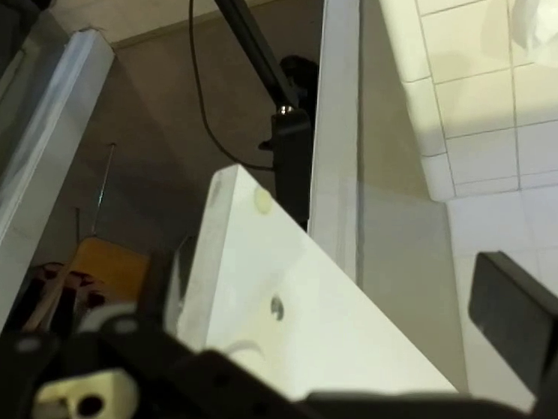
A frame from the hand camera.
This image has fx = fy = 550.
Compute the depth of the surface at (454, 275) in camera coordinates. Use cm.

It's roughly 88.3 cm from the lens.

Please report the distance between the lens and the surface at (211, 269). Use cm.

Estimated at 15.6 cm.

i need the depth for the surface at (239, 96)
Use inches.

82.0 in, roughly.

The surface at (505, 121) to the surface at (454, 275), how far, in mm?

Best guess: 243 mm.

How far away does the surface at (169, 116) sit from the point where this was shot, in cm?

It's roughly 222.7 cm from the lens.

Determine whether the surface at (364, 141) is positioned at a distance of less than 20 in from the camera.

No.

